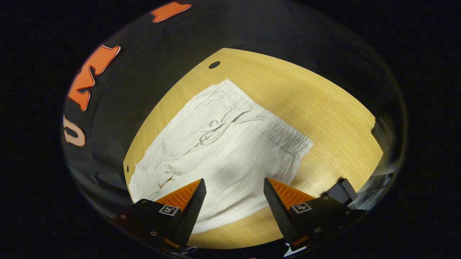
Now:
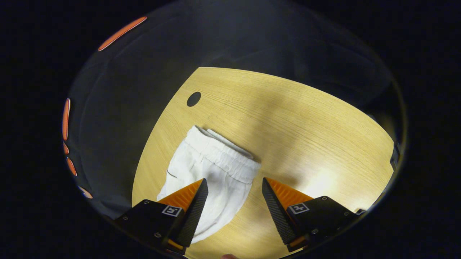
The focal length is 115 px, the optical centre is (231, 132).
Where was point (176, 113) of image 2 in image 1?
[199, 73]
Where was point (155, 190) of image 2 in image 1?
[162, 124]
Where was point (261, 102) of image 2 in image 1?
[255, 68]
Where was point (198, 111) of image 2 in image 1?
[216, 71]
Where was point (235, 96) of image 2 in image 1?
[241, 65]
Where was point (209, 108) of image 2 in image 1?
[223, 70]
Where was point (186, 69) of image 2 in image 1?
[214, 47]
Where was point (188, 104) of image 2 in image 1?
[210, 67]
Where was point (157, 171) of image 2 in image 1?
[171, 108]
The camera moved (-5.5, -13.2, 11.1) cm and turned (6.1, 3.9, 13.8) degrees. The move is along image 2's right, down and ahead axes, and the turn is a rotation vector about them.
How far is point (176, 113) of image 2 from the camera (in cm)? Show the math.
Match in image 1: (199, 73)
Lens distortion: too large to triangulate
Depth ~ 32.0 cm
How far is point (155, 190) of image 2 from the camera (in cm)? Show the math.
Match in image 1: (162, 124)
Lens distortion: too large to triangulate
Depth ~ 25.1 cm
